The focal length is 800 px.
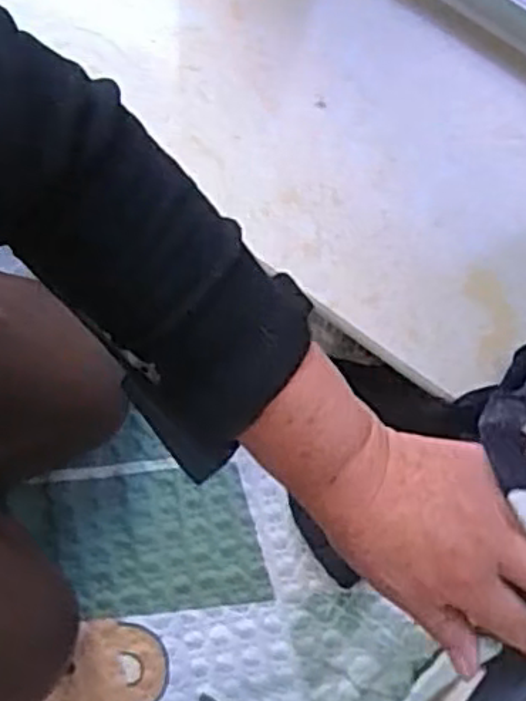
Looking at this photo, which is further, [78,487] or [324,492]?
[78,487]

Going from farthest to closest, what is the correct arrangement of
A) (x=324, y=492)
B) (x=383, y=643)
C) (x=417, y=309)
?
(x=383, y=643) → (x=417, y=309) → (x=324, y=492)

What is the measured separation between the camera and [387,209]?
54.8 centimetres

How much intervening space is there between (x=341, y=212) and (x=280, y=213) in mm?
42

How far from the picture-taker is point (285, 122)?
0.544 metres

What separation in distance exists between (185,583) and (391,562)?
1.005 feet

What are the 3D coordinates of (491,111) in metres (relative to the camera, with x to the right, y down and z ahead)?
(0.159, -0.168, 0.560)

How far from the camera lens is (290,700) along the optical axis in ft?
2.216

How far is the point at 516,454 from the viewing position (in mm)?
414

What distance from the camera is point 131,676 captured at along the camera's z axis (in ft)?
2.170

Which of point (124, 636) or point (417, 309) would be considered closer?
point (417, 309)

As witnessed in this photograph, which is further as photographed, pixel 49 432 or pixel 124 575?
pixel 124 575

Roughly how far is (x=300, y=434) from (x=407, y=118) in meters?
0.272

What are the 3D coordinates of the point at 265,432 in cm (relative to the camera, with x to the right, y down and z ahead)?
(0.0, 3.8, 39.7)

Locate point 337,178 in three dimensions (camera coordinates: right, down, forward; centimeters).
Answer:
(5.1, -11.9, 54.5)

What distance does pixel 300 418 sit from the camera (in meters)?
0.390

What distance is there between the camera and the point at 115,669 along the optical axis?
0.661 meters

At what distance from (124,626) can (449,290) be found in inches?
14.45

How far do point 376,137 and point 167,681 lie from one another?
44.4cm

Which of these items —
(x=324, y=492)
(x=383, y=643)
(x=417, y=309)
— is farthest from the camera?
(x=383, y=643)

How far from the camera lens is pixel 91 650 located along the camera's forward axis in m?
0.663

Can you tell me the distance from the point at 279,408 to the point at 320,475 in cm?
4.2

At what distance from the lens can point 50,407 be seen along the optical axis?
0.577m
